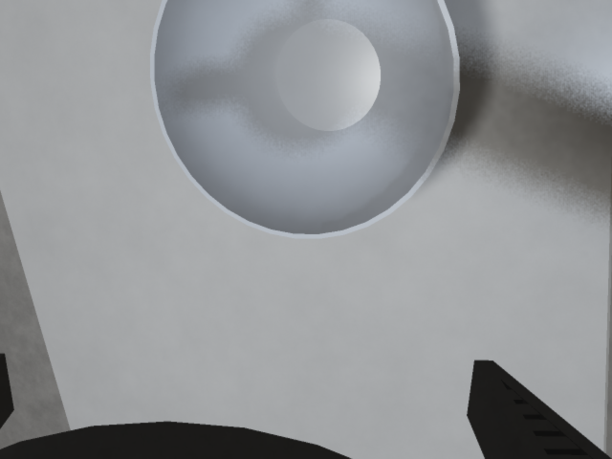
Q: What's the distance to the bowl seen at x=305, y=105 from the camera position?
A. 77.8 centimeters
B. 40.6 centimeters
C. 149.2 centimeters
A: B. 40.6 centimeters
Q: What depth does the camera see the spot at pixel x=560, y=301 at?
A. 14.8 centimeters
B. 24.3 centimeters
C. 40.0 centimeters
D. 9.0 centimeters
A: C. 40.0 centimeters
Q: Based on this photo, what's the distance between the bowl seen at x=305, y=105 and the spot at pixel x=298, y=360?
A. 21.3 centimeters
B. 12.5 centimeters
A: A. 21.3 centimeters
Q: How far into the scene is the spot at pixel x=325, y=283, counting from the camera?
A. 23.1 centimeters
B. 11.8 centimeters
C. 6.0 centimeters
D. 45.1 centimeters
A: D. 45.1 centimeters
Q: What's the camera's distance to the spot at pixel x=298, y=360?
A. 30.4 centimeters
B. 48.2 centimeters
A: B. 48.2 centimeters
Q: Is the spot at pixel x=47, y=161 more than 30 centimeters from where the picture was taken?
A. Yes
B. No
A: A. Yes
